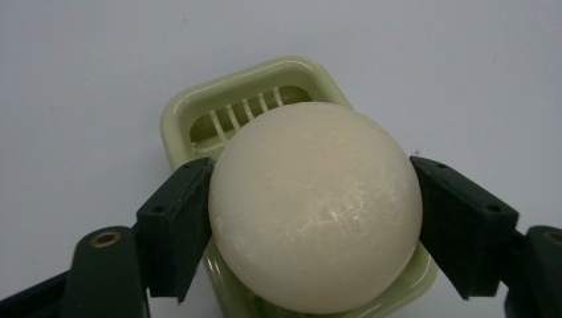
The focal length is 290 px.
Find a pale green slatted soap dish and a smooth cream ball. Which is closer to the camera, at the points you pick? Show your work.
Pale green slatted soap dish: at (211, 109), depth ≈ 14.5 cm
Smooth cream ball: at (314, 196), depth ≈ 7.5 cm
Compare the depths: 7.5 < 14.5
Answer: smooth cream ball
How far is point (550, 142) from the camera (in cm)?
16.7
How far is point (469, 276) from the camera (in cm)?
7.1
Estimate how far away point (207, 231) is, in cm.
8.6
